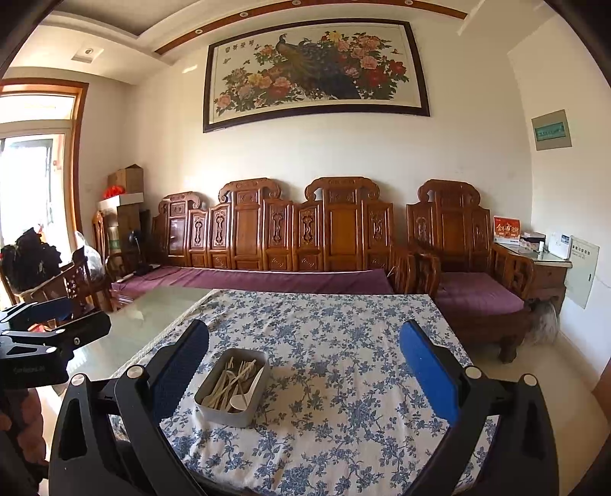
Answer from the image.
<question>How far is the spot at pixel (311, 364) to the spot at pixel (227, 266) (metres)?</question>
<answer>About 1.36m</answer>
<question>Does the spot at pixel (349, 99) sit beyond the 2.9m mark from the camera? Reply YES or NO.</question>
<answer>NO</answer>
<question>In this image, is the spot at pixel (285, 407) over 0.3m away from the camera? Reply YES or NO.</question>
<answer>YES</answer>
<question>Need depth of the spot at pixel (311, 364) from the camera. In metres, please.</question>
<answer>About 0.57m</answer>
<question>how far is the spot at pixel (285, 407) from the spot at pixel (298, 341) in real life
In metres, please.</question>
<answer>About 0.25m</answer>
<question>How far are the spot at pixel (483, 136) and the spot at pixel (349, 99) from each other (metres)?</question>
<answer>About 1.10m</answer>
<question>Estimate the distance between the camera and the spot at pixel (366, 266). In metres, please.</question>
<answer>About 1.56m</answer>
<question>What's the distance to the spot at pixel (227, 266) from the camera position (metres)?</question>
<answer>About 1.77m</answer>
